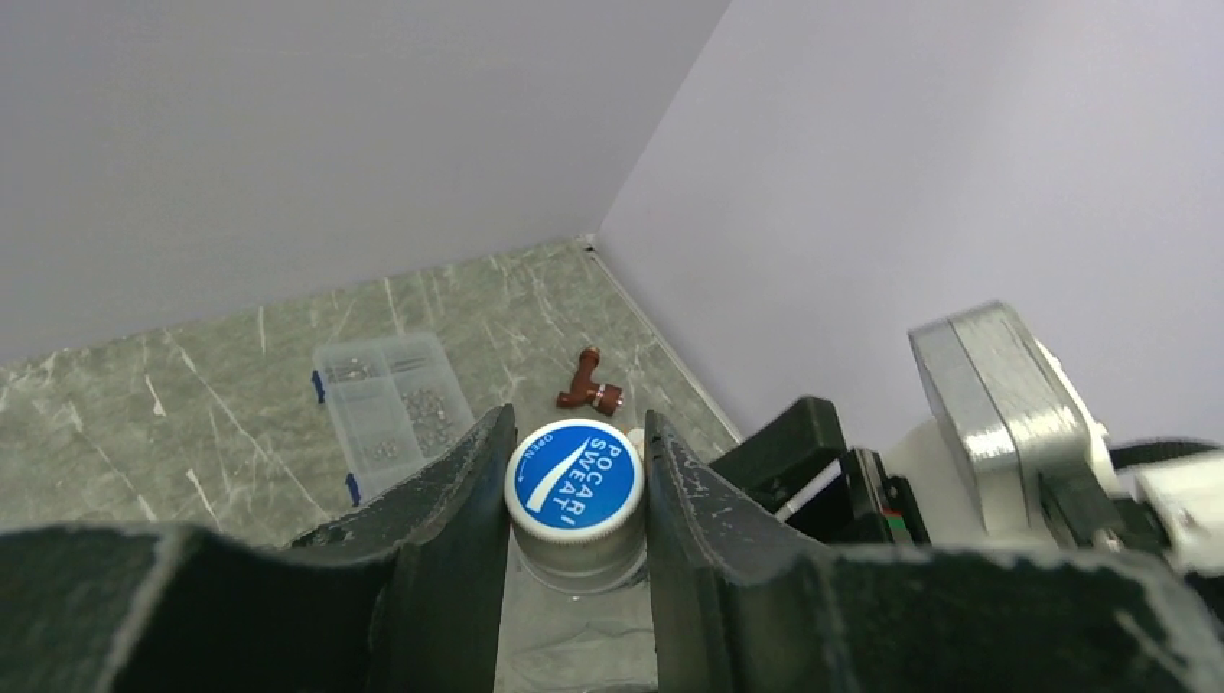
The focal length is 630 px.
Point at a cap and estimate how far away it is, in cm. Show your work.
Pixel: (575, 475)
Edges: (574, 419), (574, 594)
Apparent size = 594 - 419 = 175 px
Actual size: about 3.6 cm
Depth = focal length * actual size / apparent size = 630 * 3.6 / 175 = 13.0 cm
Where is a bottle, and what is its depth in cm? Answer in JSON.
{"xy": [575, 646], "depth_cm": 61.5}
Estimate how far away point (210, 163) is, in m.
0.53
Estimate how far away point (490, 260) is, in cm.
88.7
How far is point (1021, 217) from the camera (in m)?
0.63
